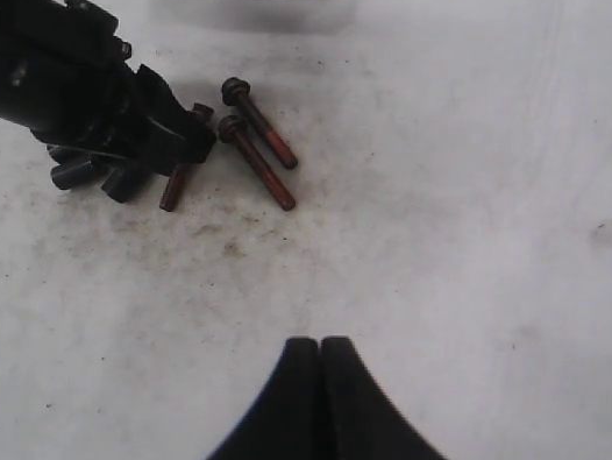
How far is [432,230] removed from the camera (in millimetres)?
322

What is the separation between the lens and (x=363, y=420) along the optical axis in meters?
0.084

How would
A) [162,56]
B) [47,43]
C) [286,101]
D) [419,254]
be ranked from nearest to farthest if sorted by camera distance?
[47,43] → [419,254] → [286,101] → [162,56]

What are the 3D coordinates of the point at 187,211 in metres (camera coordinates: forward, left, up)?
(0.378, 0.078, 0.012)

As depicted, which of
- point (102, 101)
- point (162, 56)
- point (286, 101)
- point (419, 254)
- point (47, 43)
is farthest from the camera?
point (162, 56)

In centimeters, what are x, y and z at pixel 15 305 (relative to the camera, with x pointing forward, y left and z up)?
(40.5, 20.2, -5.3)

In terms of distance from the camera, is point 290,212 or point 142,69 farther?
point 290,212

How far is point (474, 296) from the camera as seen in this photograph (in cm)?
30.6

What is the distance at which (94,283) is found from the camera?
1.275 ft

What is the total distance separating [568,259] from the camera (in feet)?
0.965

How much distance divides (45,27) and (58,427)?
248 mm

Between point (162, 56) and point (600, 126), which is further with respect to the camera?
point (162, 56)

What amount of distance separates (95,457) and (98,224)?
0.150 meters

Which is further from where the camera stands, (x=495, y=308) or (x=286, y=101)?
(x=286, y=101)

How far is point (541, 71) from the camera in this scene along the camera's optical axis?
1.056ft

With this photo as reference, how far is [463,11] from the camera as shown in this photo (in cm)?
34.6

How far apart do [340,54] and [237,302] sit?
0.563 feet

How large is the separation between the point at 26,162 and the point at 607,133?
39.4cm

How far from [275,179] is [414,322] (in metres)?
0.121

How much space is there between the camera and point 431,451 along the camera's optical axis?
0.077 meters

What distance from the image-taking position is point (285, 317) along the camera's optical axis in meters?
0.339

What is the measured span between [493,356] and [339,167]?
141 millimetres

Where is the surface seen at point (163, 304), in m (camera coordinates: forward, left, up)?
(0.368, 0.091, -0.047)
